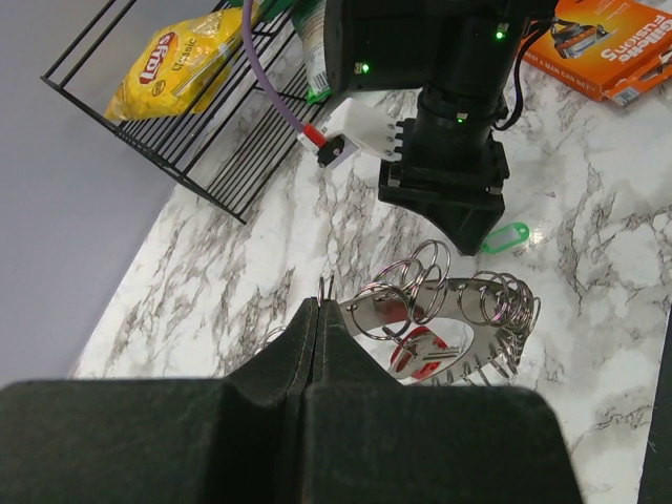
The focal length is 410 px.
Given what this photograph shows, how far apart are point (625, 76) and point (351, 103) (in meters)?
0.29

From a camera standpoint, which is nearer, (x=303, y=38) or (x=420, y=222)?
(x=420, y=222)

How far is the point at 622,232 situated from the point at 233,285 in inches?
17.53

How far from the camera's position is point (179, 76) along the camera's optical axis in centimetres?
50.4

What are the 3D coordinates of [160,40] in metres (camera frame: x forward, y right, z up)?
(0.567, -0.249, 0.302)

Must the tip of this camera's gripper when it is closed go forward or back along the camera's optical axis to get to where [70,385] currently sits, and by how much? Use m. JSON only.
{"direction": "back", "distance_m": 0.115}

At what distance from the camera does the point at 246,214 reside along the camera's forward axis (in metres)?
0.60

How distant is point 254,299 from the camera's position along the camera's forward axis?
0.53 metres

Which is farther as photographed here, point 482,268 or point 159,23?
point 159,23

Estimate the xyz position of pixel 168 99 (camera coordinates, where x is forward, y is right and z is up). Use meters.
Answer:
(0.498, -0.208, 0.193)

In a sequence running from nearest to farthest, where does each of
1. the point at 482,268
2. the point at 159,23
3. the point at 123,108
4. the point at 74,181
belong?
the point at 482,268
the point at 123,108
the point at 74,181
the point at 159,23

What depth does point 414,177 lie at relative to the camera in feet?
1.03

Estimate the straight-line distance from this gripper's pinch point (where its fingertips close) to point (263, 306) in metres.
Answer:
0.38

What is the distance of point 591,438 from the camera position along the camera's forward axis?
314mm

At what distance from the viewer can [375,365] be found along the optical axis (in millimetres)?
87

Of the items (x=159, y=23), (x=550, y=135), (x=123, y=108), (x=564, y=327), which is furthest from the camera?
(x=159, y=23)

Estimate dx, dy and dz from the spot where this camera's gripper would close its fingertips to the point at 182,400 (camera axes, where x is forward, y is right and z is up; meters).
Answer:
(-0.116, -0.006, 0.007)

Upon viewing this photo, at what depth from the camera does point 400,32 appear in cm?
23.5

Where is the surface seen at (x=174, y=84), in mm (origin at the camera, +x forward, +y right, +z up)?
(502, -202, 212)

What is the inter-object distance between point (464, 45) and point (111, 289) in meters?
0.65

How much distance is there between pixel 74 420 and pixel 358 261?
45.1 centimetres

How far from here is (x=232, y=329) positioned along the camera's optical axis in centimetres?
52.4

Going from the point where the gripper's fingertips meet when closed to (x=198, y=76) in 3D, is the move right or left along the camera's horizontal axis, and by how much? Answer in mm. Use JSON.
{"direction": "left", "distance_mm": 156}

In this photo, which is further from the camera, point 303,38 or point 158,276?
point 158,276

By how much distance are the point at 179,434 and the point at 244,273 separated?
0.54 meters

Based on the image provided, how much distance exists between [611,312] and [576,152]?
0.561ft

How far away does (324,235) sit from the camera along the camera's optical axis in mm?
521
